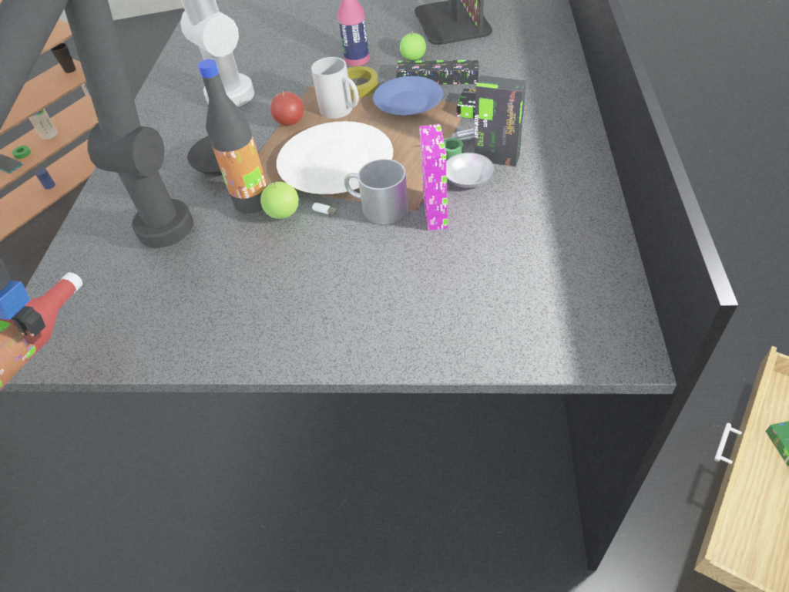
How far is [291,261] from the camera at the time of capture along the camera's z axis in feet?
3.760

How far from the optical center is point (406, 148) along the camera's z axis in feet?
4.386

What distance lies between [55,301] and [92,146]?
10.79 inches

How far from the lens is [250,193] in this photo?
1.207m

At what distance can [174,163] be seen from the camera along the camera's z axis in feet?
4.508

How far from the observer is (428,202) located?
43.97 inches

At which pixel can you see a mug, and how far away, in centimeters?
(381, 200), 114.2 centimeters

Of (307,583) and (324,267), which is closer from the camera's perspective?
(324,267)

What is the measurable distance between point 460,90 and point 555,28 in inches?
14.76

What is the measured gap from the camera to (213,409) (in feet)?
6.370

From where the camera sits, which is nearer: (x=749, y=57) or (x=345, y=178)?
(x=345, y=178)

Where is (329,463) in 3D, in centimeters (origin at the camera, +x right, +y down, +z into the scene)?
(-18.8, 48.3, 179.2)

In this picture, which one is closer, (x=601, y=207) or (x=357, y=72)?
(x=601, y=207)

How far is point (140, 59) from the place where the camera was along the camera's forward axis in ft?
11.326

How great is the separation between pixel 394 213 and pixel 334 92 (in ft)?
1.271

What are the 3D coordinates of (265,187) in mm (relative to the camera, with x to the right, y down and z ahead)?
(-256, -215, 1232)

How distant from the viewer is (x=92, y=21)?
93.5 centimetres

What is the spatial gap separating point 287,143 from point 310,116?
0.427 feet

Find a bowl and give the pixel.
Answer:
(468, 169)
